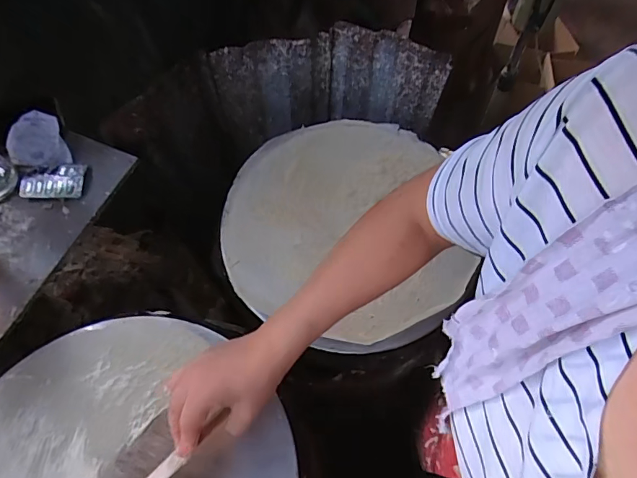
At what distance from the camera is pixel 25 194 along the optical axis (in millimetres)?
627

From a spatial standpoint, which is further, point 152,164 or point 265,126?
point 265,126

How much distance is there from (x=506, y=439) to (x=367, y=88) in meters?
0.688

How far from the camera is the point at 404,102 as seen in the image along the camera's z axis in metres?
0.835

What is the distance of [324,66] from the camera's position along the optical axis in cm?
80.7

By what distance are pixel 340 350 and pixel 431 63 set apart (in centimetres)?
49.6

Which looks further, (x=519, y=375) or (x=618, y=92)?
(x=519, y=375)

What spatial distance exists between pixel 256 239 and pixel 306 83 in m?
0.359

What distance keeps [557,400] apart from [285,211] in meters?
0.470

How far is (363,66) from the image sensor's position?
78.0 cm

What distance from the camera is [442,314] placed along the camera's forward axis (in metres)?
0.559

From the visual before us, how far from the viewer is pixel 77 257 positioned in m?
0.783

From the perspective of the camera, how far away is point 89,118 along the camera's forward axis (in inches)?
41.18

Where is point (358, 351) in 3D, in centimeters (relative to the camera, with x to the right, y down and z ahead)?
(5.1, 14.2, 55.6)

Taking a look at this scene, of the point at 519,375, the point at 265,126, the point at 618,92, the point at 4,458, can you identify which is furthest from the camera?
the point at 265,126

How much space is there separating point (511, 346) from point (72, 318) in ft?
2.298

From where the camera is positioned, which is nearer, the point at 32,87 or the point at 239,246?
the point at 239,246

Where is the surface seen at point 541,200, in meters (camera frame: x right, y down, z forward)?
(0.125, -0.022, 0.239)

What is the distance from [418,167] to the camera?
67.7cm

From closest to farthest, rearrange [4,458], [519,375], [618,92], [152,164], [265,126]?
1. [618,92]
2. [519,375]
3. [4,458]
4. [152,164]
5. [265,126]

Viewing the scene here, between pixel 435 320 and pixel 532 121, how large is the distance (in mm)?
355

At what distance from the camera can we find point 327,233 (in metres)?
0.620

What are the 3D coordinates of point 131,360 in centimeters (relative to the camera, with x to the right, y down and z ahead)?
(-21.0, 13.7, 51.7)
